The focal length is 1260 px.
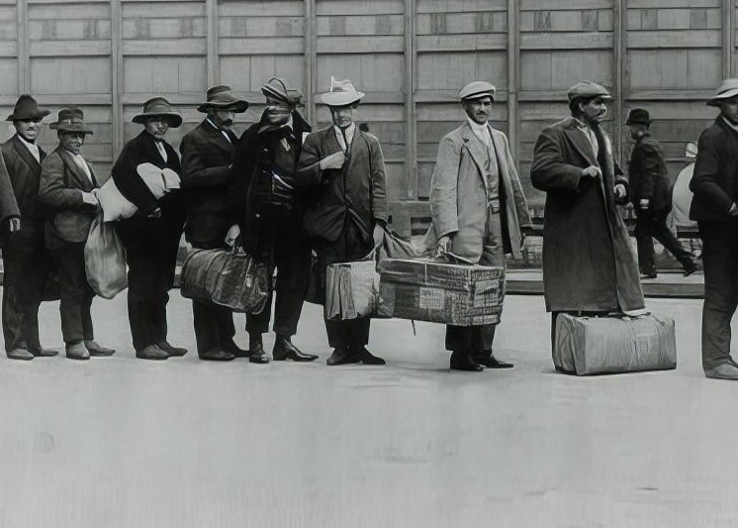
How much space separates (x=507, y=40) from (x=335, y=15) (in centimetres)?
103

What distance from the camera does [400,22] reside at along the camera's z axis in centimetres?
736

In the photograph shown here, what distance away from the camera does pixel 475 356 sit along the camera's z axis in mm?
7179

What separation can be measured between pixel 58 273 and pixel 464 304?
2.60 m

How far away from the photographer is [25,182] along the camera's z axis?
7684 millimetres

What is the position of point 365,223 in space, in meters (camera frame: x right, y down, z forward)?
(-0.02, -0.24, 7.36)

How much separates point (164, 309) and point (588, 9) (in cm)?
312

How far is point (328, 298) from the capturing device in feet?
23.8

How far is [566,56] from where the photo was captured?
23.5 feet

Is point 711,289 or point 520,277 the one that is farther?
point 520,277

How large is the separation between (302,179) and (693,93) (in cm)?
227

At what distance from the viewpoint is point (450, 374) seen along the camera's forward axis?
275 inches

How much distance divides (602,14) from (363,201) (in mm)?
1738

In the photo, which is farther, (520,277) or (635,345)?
(520,277)

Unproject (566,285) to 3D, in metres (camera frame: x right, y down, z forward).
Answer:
(1.10, 0.12, 6.98)

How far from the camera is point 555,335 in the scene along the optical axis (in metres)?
7.00

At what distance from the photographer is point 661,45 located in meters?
6.97

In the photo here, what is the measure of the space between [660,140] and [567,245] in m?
0.81

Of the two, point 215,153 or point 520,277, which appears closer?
point 215,153

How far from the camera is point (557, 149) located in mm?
6935

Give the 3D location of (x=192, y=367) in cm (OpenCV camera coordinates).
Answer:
(-103, 60, 741)
